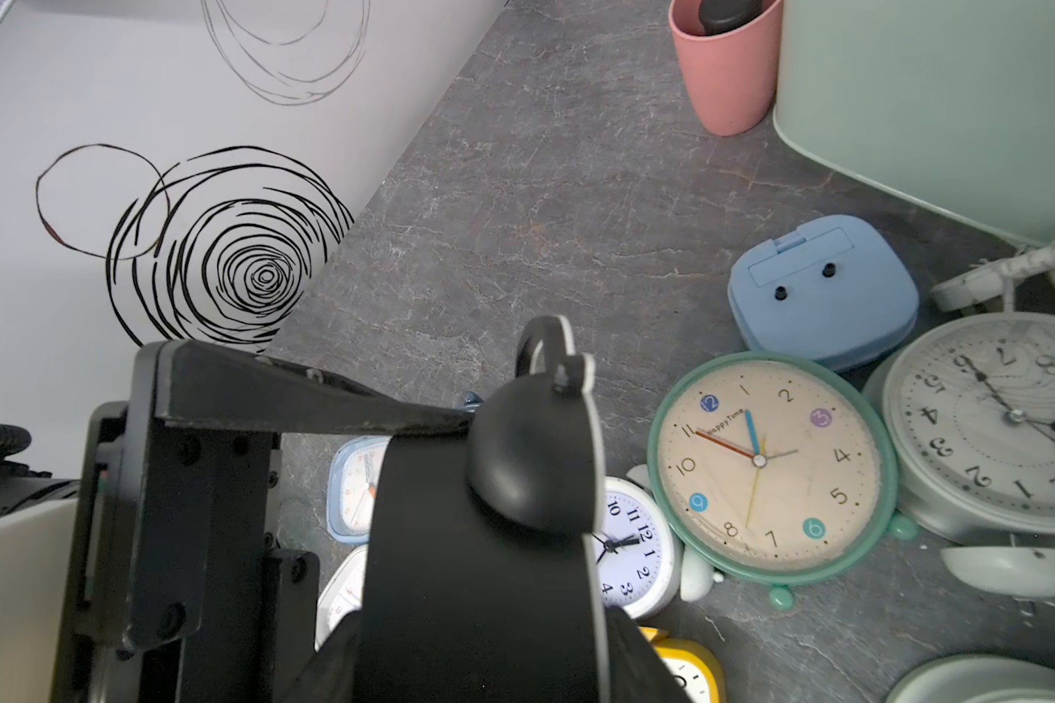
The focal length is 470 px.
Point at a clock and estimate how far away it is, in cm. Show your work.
Position in the image: (1023, 403)
Opposite edges: (1015, 313), (1015, 533)
Size in pixels = 533 - 313 = 220 px
Physical size ~ 10.2 cm
Distance from the camera = focal length * physical size / size in pixels = 470 * 10.2 / 220 = 21.8 cm
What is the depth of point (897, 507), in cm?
26.7
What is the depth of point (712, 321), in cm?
36.3
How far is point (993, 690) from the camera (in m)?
0.207
